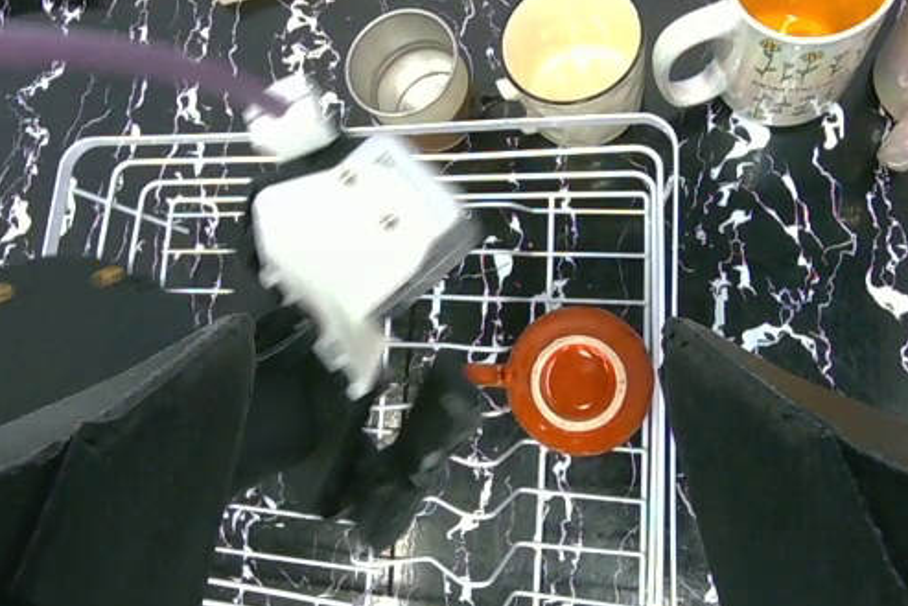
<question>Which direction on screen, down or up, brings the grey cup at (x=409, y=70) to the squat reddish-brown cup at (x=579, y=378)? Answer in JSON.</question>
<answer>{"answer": "down"}</answer>
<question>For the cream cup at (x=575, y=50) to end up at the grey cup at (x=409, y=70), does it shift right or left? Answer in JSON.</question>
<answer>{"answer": "left"}</answer>
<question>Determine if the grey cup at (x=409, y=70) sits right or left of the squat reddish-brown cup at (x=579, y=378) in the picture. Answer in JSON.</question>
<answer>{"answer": "left"}</answer>
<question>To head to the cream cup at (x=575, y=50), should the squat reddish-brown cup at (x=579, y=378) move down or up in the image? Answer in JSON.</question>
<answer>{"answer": "up"}</answer>
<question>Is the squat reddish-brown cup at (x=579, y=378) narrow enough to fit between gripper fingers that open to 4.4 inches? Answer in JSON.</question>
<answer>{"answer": true}</answer>
